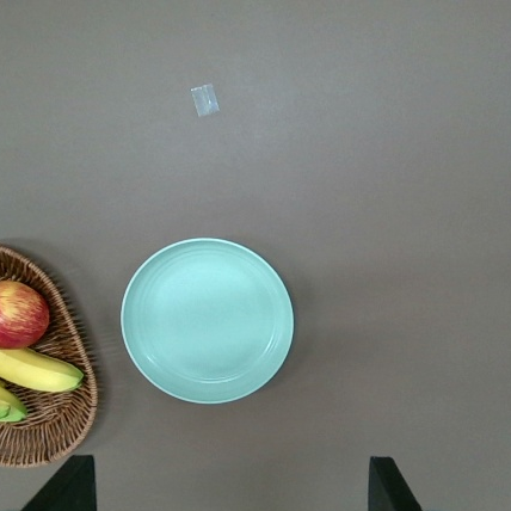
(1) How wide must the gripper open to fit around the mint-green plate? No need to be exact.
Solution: roughly 20 cm
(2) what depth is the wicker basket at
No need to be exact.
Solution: About 57 cm.
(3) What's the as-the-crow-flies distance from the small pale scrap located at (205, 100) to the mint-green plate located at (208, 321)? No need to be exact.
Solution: My estimate is 25 cm.
